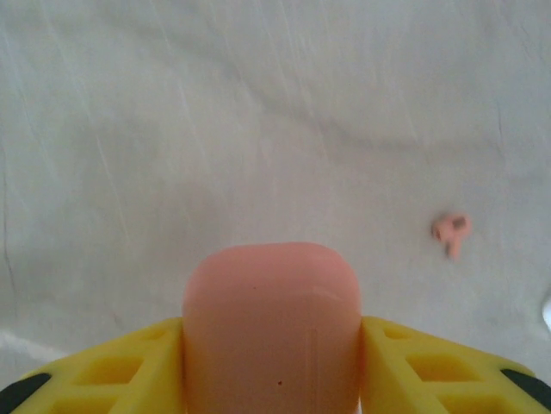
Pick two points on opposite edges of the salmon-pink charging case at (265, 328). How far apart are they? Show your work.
Real size ~ 4.3 cm
Opposite edges: (183, 328), (360, 328)
Size in the image = 360 - 183 = 177 px
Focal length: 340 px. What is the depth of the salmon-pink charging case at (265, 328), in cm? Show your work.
Depth = focal length * real size / size in the image = 340 * 4.3 / 177 = 8.3 cm
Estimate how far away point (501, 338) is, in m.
0.27
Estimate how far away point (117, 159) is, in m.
0.14
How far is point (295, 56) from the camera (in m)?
0.16
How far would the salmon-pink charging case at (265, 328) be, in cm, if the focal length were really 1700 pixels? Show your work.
Depth = focal length * real size / size in the image = 1700 * 4.3 / 177 = 41.3 cm
